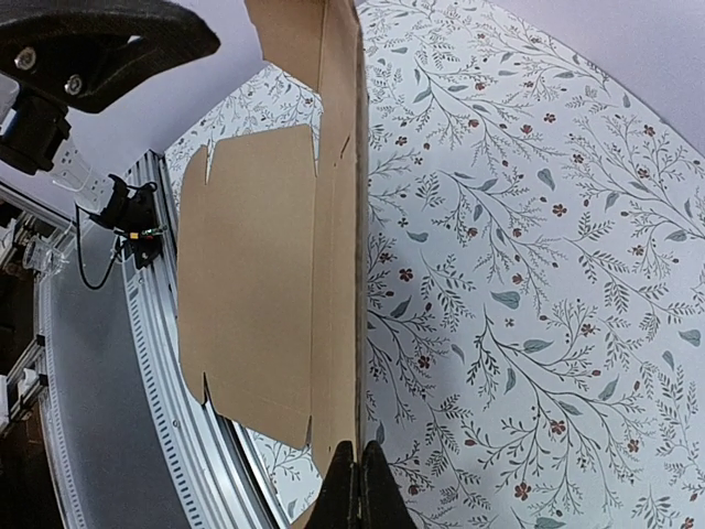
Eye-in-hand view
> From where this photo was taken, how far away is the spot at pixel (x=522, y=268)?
Approx. 0.391 meters.
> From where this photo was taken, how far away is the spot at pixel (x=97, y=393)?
Approx. 0.577 meters.
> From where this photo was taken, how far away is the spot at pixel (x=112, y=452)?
Approx. 0.515 meters.
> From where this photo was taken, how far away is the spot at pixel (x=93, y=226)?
Approx. 0.771 meters.
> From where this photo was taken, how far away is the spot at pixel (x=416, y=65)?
Approx. 0.553 meters.
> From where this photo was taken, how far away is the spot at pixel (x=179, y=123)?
Approx. 0.760 meters.
